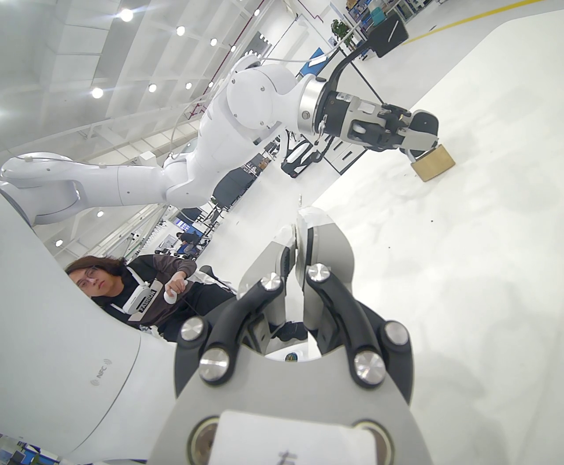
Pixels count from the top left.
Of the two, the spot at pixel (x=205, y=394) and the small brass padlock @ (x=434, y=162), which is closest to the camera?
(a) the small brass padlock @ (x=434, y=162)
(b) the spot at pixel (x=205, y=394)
b
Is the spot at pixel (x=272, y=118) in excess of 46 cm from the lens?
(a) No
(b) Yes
a
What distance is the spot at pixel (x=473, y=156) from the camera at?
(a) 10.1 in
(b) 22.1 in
a
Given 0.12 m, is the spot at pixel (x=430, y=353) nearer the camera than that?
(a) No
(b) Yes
a
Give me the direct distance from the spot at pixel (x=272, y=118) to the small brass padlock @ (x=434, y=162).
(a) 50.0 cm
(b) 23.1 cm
b
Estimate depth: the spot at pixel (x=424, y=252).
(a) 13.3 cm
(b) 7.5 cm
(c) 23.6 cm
c
